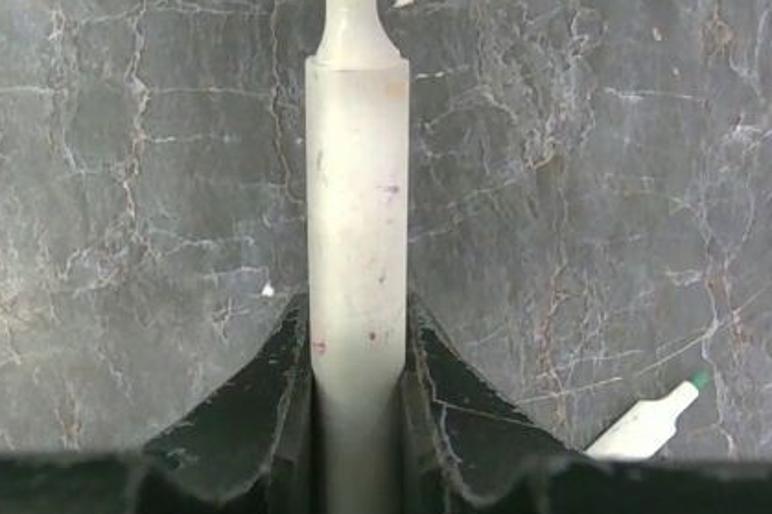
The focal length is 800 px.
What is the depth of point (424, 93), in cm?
20.2
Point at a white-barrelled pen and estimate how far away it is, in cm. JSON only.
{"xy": [354, 89], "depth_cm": 9.0}
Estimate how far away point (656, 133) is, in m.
0.223
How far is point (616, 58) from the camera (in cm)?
21.8
